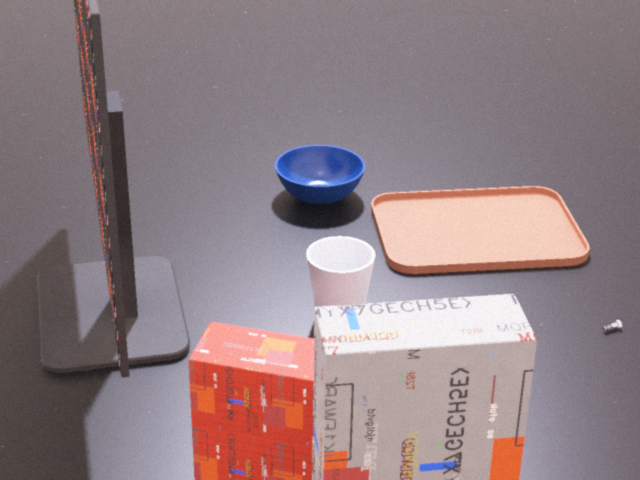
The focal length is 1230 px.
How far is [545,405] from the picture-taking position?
1355 mm

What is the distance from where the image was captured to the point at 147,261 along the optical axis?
1.581 m

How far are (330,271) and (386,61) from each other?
852 mm

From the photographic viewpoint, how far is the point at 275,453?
3.570 feet

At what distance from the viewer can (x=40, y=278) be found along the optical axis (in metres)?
1.543

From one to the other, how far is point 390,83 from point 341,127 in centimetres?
19.5

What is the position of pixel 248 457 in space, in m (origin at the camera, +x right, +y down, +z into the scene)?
(-0.064, 0.194, 1.099)

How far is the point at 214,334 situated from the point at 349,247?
41.7cm

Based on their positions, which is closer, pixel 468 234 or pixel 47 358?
pixel 47 358

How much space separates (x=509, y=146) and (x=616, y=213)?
24.0cm

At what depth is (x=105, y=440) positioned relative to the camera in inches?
50.96

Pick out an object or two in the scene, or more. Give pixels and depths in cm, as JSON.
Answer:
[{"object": "cup", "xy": [340, 282], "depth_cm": 142.3}, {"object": "tray", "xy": [477, 230], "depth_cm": 167.3}]

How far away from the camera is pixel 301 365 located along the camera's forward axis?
1.055 m

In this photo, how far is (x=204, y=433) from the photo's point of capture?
1.098m

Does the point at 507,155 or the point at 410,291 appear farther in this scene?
the point at 507,155

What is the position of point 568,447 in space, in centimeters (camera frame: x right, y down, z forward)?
(26.1, 21.8, 129.5)

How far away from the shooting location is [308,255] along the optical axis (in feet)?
4.737

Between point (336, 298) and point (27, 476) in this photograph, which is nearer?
point (27, 476)
